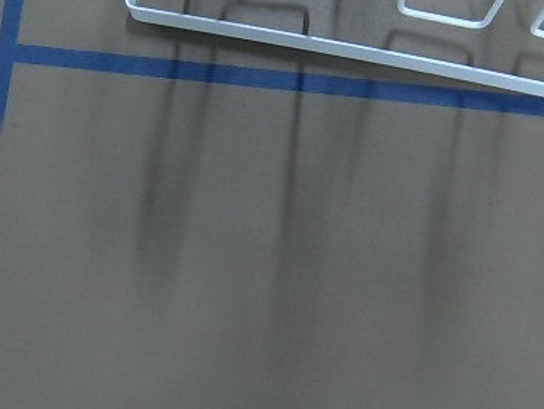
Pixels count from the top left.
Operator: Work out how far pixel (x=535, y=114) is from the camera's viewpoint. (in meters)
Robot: Somewhere near 0.347 metres.
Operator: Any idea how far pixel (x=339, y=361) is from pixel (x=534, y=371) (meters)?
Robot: Approximately 0.095 metres.
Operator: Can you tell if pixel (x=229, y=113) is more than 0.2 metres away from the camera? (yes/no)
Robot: Yes
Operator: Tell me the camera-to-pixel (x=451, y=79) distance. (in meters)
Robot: The depth is 0.350 metres.
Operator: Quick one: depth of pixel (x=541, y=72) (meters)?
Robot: I'd say 0.350 metres.
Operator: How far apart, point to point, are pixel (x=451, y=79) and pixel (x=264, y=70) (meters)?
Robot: Looks like 0.096 metres.
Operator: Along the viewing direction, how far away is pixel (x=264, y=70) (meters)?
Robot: 0.351 metres or so.
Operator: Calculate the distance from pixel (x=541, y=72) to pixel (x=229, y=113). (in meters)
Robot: It's about 0.161 metres.
